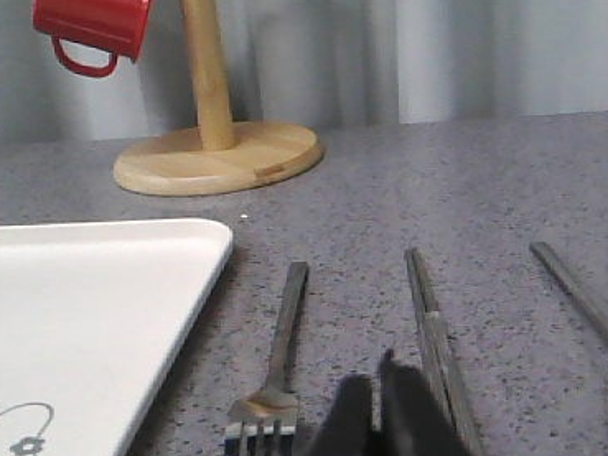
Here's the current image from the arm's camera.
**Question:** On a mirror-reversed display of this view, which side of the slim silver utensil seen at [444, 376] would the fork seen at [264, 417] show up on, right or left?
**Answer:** Right

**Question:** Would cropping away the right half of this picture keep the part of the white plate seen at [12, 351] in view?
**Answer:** Yes

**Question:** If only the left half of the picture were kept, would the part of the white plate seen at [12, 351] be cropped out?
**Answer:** No

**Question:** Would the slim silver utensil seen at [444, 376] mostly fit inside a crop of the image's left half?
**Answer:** No

